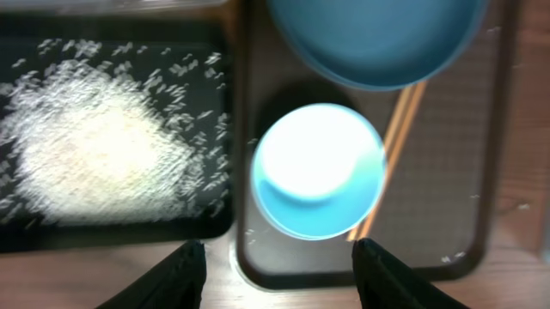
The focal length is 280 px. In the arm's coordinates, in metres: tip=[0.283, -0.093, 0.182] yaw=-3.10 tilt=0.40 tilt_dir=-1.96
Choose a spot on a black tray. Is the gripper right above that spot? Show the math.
Black tray: pixel (432, 224)
Where the gripper would land: (242, 171)
Offset right in the image ≈ 0.220 m
Offset up in the image ≈ -0.066 m
Image right, in the arm's axes = (cos(yaw), sin(yaw)) = (cos(-3.10), sin(-3.10)) = (-0.999, -0.042)
Image up, in the arm's axes = (-sin(yaw), cos(yaw)) = (0.042, -0.999)
Move = offset right × image right + offset up × image up = 0.220 × (-0.999, -0.042) + (-0.066) × (0.042, -0.999) = (-0.223, 0.057) m
New position = tip + move = (0.283, -0.093) + (-0.223, 0.057) = (0.060, -0.036) m
Length of the move = √((-0.223)² + 0.057²) = 0.230 m
Lined up (within 0.02 m)? 0.230 ≥ 0.02, so no
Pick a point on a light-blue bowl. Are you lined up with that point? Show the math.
Light-blue bowl: pixel (318, 168)
Where the gripper would land: (242, 171)
Offset right in the image ≈ 0.078 m
Offset up in the image ≈ 0.002 m
Image right, in the arm's axes = (cos(yaw), sin(yaw)) = (cos(-3.10), sin(-3.10)) = (-0.999, -0.042)
Image up, in the arm's axes = (-sin(yaw), cos(yaw)) = (0.042, -0.999)
Move = offset right × image right + offset up × image up = 0.078 × (-0.999, -0.042) + 0.002 × (0.042, -0.999) = (-0.078, -0.005) m
New position = tip + move = (0.283, -0.093) + (-0.078, -0.005) = (0.205, -0.098) m
Length of the move = √((-0.078)² + (-0.005)²) = 0.078 m
Lined up (within 0.02 m)? 0.078 ≥ 0.02, so no
